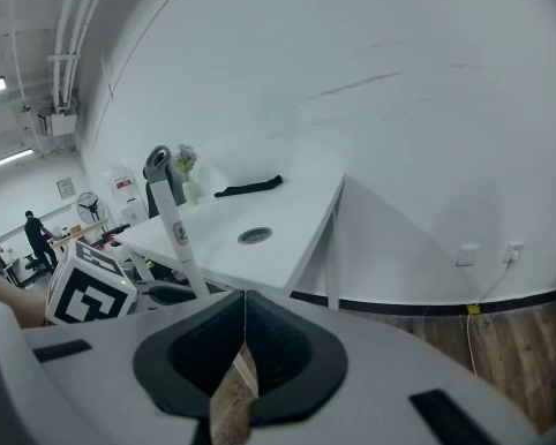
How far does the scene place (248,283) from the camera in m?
0.217

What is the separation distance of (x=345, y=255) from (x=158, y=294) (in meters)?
0.803

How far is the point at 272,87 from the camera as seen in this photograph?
2.008 feet

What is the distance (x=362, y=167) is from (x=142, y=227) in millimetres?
1001

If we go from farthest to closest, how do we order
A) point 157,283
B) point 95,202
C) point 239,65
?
1. point 95,202
2. point 239,65
3. point 157,283

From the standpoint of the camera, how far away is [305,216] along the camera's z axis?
370mm

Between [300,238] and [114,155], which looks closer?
[300,238]

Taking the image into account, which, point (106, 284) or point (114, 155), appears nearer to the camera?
point (106, 284)

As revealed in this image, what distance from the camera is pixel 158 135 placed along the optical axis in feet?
3.410

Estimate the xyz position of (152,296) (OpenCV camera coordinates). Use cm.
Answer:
(-15.6, 10.0, 18.1)

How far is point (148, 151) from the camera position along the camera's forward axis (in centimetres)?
119.2

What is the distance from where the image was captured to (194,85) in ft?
2.417

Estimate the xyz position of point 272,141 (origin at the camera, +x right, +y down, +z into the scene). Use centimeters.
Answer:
(-1.6, -36.1, 73.0)

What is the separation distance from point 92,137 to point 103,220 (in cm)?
169.9

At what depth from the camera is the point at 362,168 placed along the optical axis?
2.078 feet

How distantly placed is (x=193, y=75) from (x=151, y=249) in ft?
3.163

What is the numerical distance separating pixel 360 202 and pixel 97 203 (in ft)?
15.984

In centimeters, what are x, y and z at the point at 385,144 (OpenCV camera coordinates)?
(39.6, -26.8, 55.8)

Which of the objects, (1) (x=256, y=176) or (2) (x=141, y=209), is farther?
(2) (x=141, y=209)

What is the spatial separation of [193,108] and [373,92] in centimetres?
91.5

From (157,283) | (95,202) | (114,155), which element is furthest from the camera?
(95,202)

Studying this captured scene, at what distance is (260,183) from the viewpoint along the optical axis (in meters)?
0.814

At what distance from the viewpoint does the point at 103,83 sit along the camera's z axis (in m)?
1.100
